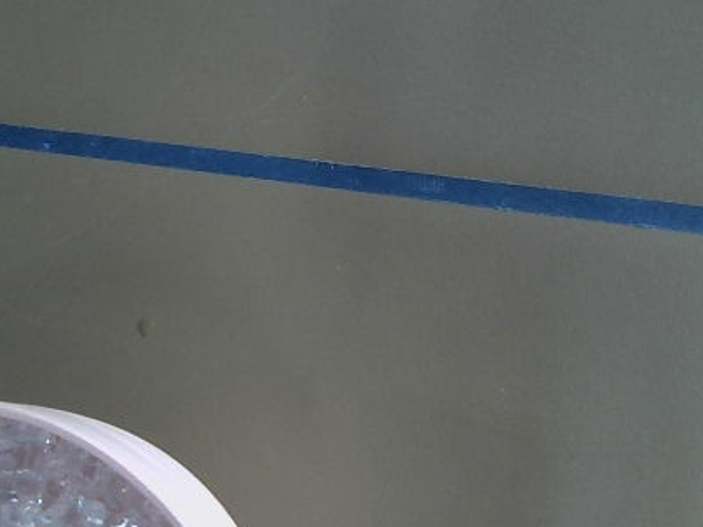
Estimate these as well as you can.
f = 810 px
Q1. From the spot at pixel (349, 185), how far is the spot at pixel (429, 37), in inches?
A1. ~2.6 in

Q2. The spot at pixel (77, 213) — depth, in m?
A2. ~0.347 m

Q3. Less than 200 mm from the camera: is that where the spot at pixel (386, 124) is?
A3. no

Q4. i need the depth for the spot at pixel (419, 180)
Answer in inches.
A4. ~12.4 in

